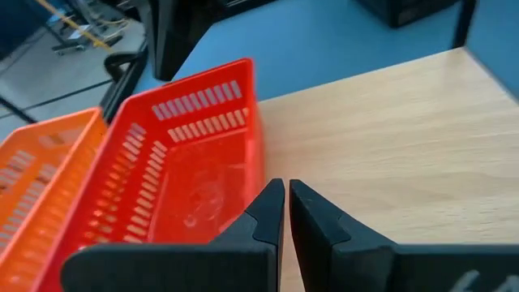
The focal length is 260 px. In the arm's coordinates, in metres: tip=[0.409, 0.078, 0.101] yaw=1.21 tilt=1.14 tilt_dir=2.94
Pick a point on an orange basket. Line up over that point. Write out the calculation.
Orange basket: pixel (47, 150)
Spot straight below the gripper: (315, 251)
Gap right in the image ~ -0.242 m
Gap up in the image ~ 0.114 m
Image right, in the arm's axes = (cos(yaw), sin(yaw)) = (cos(1.21), sin(1.21)) = (0.353, 0.936)
Image up, in the arm's axes = (-sin(yaw), cos(yaw)) = (-0.936, 0.353)
Move = gap right * image right + gap up * image up = -0.242 * (0.353, 0.936) + 0.114 * (-0.936, 0.353) = (-0.192, -0.186) m
New position = tip + move = (0.409, 0.078) + (-0.192, -0.186) = (0.217, -0.108) m
Length of the move = sqrt((-0.192)**2 + (-0.186)**2) = 0.267 m
Lined up before moving (within 0.02 m)? 0.267 >= 0.02, so no
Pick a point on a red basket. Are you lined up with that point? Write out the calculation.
Red basket: pixel (175, 179)
Spot straight below the gripper: (315, 251)
Gap right in the image ~ -0.109 m
Gap up in the image ~ 0.074 m
Image right, in the arm's axes = (cos(yaw), sin(yaw)) = (cos(1.21), sin(1.21)) = (0.353, 0.936)
Image up, in the arm's axes = (-sin(yaw), cos(yaw)) = (-0.936, 0.353)
Move = gap right * image right + gap up * image up = -0.109 * (0.353, 0.936) + 0.074 * (-0.936, 0.353) = (-0.108, -0.076) m
New position = tip + move = (0.409, 0.078) + (-0.108, -0.076) = (0.301, 0.002) m
Length of the move = sqrt((-0.108)**2 + (-0.076)**2) = 0.132 m
Lined up (within 0.02 m)? 0.132 >= 0.02, so no
